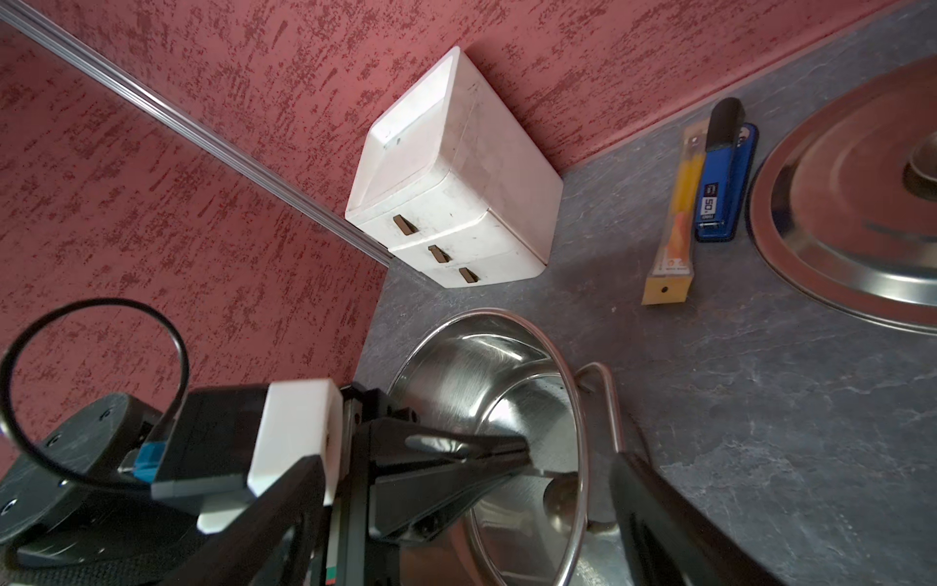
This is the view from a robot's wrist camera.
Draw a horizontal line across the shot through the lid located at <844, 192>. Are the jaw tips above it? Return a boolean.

false

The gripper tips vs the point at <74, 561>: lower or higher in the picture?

higher

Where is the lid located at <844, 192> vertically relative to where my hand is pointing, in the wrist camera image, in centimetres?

2.6 up

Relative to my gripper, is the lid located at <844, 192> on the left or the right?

right

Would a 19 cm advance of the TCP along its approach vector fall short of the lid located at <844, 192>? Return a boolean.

true

